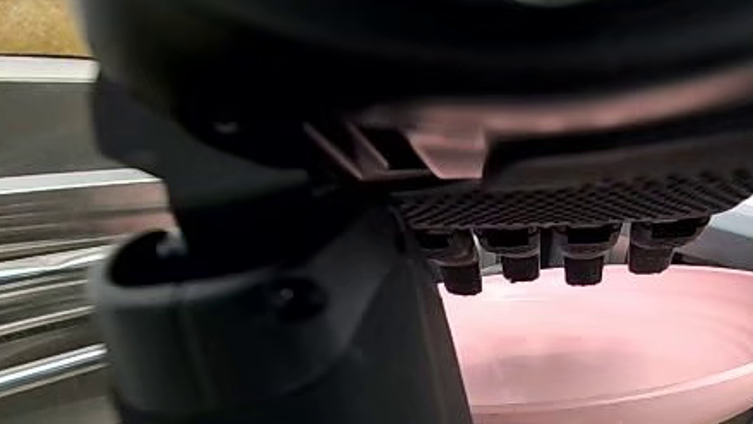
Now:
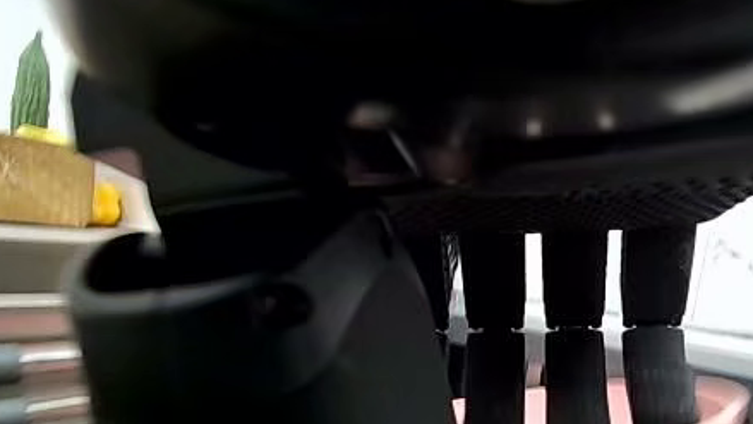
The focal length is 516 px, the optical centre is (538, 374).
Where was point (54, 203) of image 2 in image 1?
hidden
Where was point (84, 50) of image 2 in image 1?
on the gripper
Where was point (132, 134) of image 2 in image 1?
on the gripper
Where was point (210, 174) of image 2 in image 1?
on the gripper
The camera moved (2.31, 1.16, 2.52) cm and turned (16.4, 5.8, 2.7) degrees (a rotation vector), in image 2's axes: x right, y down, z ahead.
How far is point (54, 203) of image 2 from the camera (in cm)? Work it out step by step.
Same point in image 1: hidden, so can't triangulate
Depth by eye ≈ 69.3 cm
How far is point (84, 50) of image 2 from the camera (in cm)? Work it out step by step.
Same point in image 1: it moves with the camera, so can't triangulate
Depth by eye ≈ 4.5 cm
